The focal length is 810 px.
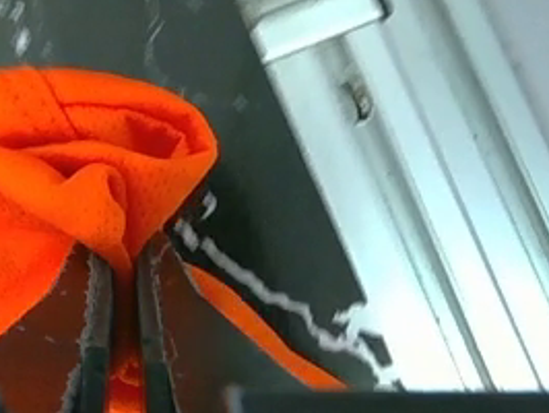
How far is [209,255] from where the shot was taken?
18.4cm

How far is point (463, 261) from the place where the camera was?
0.638 feet

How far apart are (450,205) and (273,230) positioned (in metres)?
0.04

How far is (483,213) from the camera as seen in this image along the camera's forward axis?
19.7 centimetres

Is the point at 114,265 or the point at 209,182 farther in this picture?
the point at 209,182

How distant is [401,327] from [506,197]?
38mm

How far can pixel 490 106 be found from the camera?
19.7 cm

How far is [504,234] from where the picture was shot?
0.642 ft

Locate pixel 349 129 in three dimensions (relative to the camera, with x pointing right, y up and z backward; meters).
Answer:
(0.017, 0.019, -0.198)

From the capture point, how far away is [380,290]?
0.20 m

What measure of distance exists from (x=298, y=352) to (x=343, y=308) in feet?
0.05

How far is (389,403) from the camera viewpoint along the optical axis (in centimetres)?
3.6

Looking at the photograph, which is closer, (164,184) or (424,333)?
(164,184)

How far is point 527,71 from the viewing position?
0.637 ft

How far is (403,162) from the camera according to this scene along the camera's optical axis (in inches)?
7.74

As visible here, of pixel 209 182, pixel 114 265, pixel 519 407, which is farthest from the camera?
pixel 209 182

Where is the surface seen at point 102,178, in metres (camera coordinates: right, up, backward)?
(-0.029, 0.005, -0.135)

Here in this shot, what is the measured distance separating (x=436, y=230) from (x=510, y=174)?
0.02 metres

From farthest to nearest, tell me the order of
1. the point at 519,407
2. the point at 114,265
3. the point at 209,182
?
the point at 209,182 → the point at 114,265 → the point at 519,407

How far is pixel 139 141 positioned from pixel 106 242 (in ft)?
0.10

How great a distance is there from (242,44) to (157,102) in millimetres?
40

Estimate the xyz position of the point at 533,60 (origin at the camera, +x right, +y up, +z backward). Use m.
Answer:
(0.057, 0.033, -0.191)
